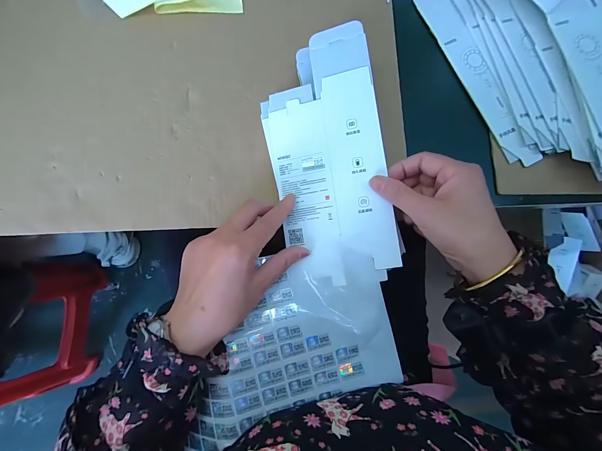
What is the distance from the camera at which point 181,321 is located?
0.251 m

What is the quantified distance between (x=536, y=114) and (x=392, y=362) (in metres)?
0.363

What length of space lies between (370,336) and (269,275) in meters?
0.122

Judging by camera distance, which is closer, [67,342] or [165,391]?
[165,391]

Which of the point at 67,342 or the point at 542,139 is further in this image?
the point at 67,342

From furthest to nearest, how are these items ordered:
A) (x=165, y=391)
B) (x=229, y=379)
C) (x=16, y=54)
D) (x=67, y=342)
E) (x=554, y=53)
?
(x=67, y=342), (x=554, y=53), (x=16, y=54), (x=229, y=379), (x=165, y=391)

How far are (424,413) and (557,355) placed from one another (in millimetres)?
129

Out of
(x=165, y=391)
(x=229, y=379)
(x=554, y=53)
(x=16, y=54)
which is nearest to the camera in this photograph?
(x=165, y=391)

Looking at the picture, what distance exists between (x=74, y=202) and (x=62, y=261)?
1.012m

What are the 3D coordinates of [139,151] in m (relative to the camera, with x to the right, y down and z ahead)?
(-0.190, -0.087, 0.341)

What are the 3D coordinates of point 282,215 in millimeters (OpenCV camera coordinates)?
(-19, -11, 304)

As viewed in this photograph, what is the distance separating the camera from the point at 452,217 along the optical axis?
250 mm

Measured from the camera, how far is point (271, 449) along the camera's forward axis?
211mm

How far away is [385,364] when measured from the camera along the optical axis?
11.61 inches

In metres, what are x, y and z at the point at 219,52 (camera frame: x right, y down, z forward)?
(-0.103, -0.218, 0.364)

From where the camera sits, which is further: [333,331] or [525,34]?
[525,34]

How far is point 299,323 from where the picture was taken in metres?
0.294

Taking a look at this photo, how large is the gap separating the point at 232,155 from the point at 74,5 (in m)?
0.271

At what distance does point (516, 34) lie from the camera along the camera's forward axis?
1.261ft

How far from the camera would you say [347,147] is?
0.311 metres

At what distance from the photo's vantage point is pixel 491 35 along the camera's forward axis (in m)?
0.390

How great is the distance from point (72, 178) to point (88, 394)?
236 millimetres

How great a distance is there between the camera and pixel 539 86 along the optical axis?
38.1cm
